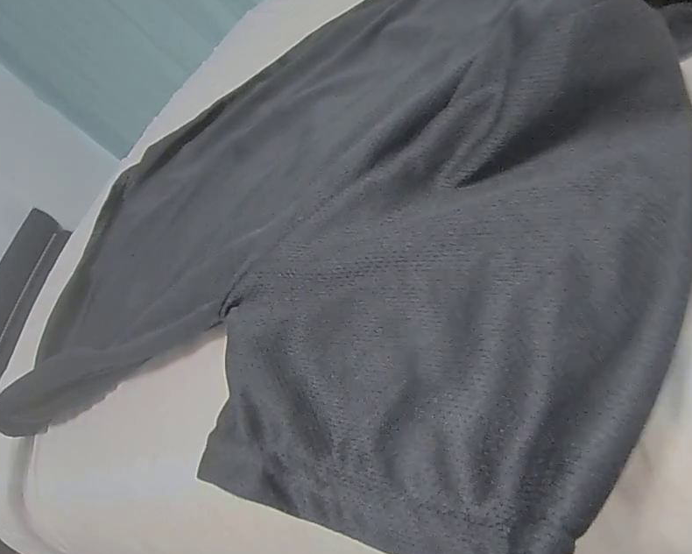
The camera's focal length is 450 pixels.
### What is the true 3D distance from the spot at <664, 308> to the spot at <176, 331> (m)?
0.208 m

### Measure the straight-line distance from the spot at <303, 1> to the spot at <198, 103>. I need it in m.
0.231 m

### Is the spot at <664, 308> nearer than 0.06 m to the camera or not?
no

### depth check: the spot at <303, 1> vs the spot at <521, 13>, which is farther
the spot at <303, 1>

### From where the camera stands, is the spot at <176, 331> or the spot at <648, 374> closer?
the spot at <648, 374>

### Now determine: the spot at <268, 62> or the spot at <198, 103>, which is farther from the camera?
the spot at <198, 103>

